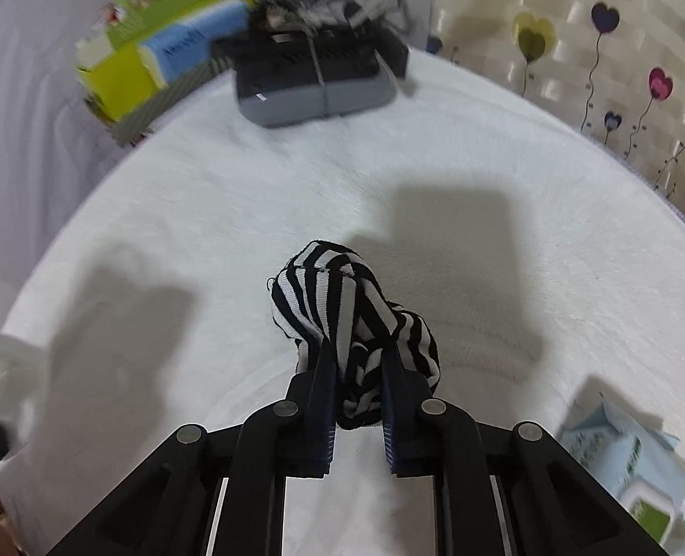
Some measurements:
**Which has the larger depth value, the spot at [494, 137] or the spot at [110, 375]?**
the spot at [494, 137]

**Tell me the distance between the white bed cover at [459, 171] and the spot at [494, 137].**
approximately 2 inches

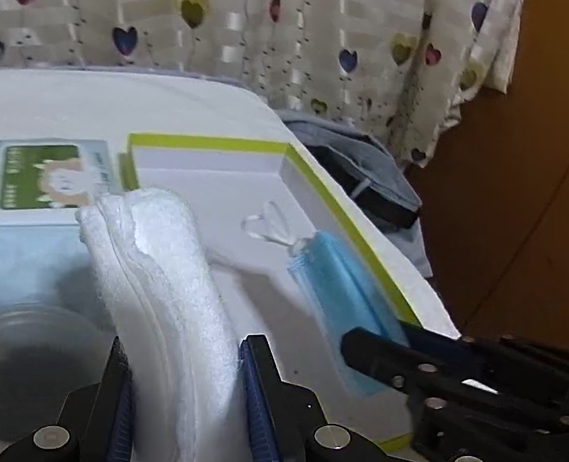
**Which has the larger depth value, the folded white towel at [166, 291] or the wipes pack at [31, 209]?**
the wipes pack

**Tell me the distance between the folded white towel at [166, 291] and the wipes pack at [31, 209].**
approximately 5 inches

